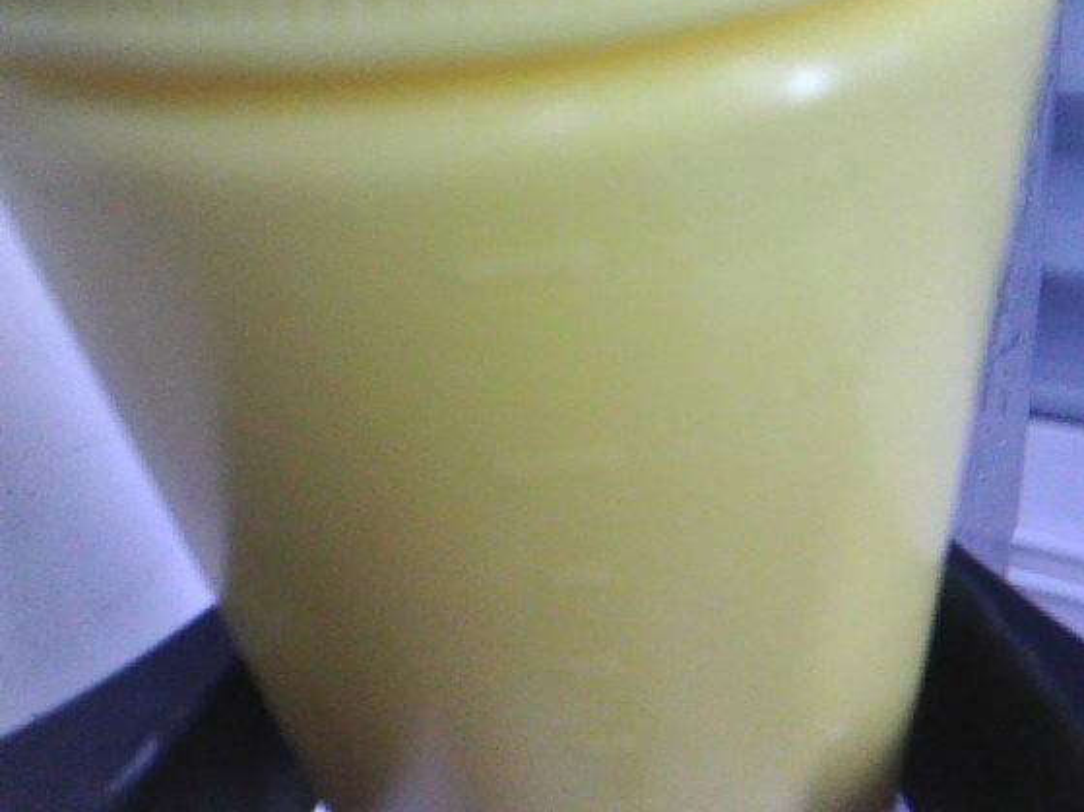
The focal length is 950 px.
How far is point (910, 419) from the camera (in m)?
0.067
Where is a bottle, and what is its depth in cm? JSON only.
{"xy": [518, 245], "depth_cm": 5.0}
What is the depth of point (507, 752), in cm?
6.5
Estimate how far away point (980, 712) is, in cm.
7.6
